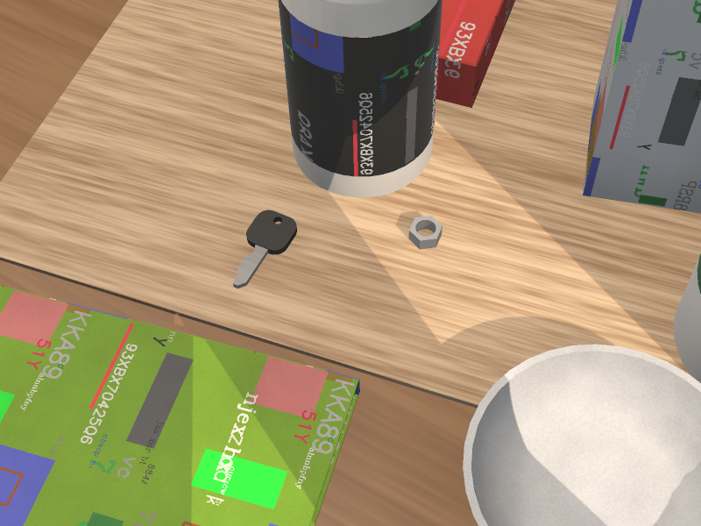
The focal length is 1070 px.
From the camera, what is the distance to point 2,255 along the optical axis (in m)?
0.470

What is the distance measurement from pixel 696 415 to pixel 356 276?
15.0 centimetres

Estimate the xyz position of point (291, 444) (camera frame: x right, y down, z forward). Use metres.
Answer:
(-0.023, 0.069, 0.406)

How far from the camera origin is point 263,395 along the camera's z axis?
0.418 m

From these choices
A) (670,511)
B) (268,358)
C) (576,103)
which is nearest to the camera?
(670,511)

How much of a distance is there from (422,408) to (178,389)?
9.7 centimetres

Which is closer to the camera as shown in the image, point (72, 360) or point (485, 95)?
point (72, 360)

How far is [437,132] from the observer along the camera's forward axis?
506 mm

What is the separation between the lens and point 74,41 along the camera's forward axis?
21.68 inches

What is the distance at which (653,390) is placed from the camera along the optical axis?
0.408 m

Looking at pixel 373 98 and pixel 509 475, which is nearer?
pixel 509 475

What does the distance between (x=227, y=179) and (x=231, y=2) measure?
0.395 feet

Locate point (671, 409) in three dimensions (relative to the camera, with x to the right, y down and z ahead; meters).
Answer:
(0.122, 0.056, 0.405)

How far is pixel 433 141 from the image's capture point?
50.3 centimetres

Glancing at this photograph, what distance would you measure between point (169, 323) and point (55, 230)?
0.073 m

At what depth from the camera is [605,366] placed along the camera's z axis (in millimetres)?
410

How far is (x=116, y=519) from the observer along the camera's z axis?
390 mm
